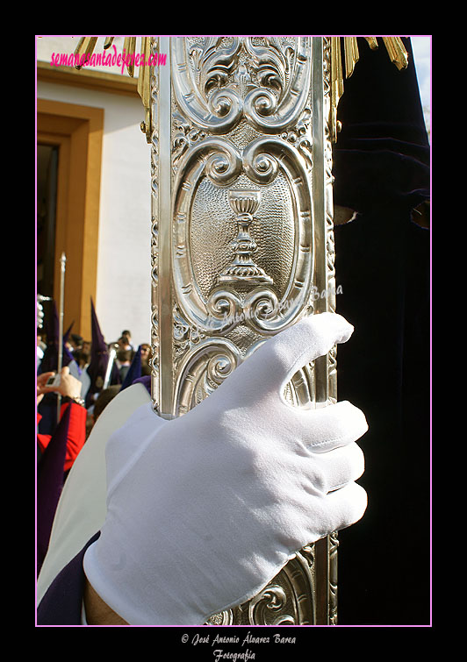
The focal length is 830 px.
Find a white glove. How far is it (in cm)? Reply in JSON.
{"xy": [226, 489], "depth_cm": 42.8}
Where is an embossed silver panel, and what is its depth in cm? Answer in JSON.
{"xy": [243, 238], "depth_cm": 44.3}
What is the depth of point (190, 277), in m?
0.45
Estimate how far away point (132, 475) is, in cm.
44.4
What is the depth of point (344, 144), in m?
0.56
